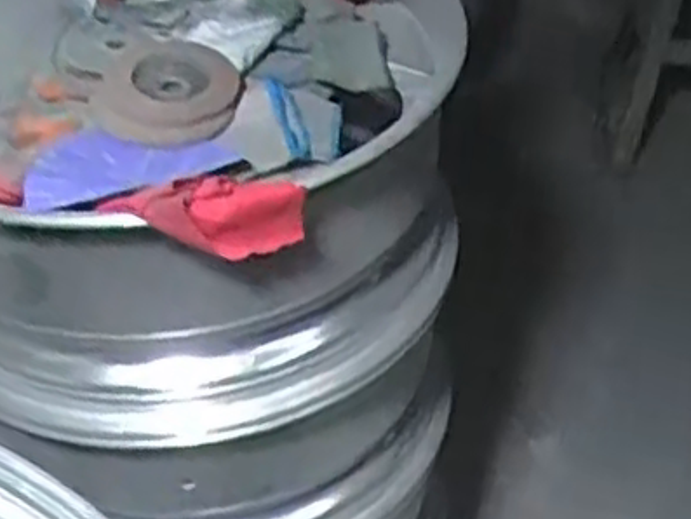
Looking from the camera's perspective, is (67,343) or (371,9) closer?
(67,343)

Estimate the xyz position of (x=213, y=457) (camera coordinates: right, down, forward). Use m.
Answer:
(-0.108, 0.163, 0.860)

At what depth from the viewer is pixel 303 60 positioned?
32.22 inches

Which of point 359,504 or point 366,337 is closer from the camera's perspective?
point 366,337

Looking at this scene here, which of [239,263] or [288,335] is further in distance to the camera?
[288,335]

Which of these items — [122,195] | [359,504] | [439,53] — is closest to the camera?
[122,195]

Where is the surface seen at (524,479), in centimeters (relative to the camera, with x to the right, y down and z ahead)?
(25.5, 31.4, 144.6)

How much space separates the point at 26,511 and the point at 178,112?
332 millimetres

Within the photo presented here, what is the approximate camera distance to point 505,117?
5.748 ft

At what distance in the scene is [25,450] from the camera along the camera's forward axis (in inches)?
33.80

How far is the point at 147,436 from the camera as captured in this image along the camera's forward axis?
2.735 ft

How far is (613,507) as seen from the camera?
56.58 inches

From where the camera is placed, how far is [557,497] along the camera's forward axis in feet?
4.722

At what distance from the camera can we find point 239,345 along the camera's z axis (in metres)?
0.794

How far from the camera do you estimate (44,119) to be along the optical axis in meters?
0.755

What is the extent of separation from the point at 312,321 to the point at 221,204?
157 millimetres

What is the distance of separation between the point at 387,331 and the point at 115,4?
343 millimetres

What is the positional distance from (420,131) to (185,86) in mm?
176

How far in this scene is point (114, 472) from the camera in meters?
0.858

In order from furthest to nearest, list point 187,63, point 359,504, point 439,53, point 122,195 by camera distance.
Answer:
1. point 359,504
2. point 439,53
3. point 187,63
4. point 122,195

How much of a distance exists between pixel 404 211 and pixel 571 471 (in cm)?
83.8

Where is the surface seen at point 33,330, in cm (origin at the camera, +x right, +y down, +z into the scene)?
(-22.9, 5.3, 79.6)

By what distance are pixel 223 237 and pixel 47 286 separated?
0.495 ft
